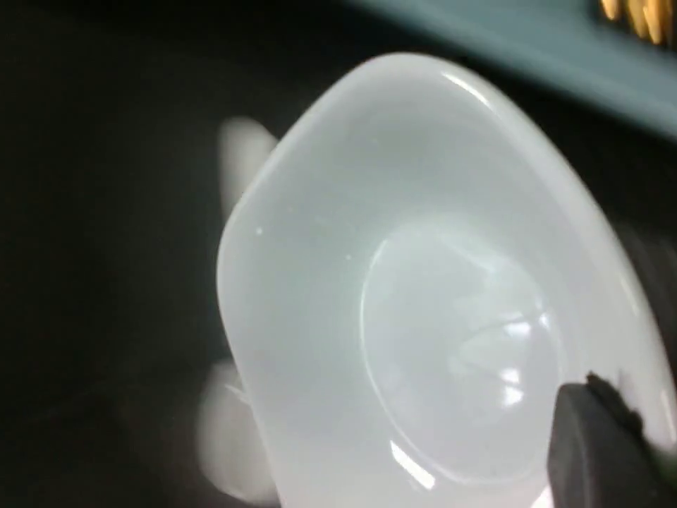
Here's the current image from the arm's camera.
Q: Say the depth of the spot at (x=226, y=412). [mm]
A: 290 millimeters, roughly.
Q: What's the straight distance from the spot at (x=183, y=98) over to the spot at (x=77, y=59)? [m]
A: That's roughly 0.052 meters.
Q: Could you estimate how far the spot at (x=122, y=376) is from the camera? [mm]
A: Depth: 298 millimeters.
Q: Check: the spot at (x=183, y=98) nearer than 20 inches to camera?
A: yes
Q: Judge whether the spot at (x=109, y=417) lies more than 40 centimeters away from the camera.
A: no
